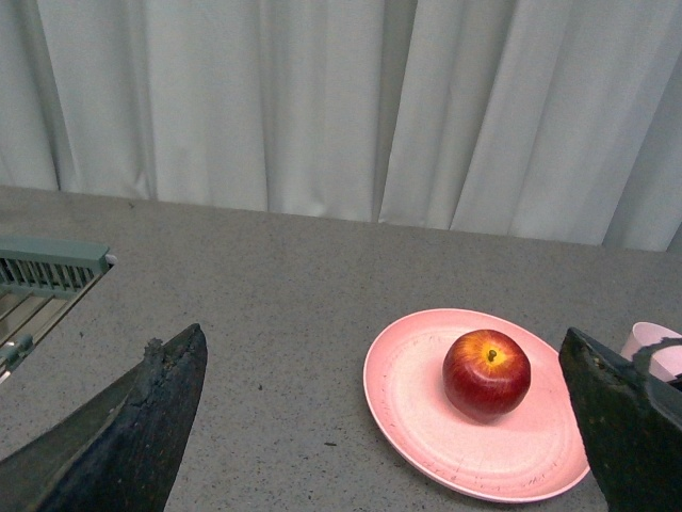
(1) Relative to the apple at (x=486, y=368), which way, right or left in the camera view, is the gripper's sideways misalignment?
Solution: Left
(2) In photo terms, if a rope tied to the plate at (x=524, y=458) is pulled rightwards, does the plate at (x=524, y=458) move away from the centre or toward the centre?
Solution: Away from the centre
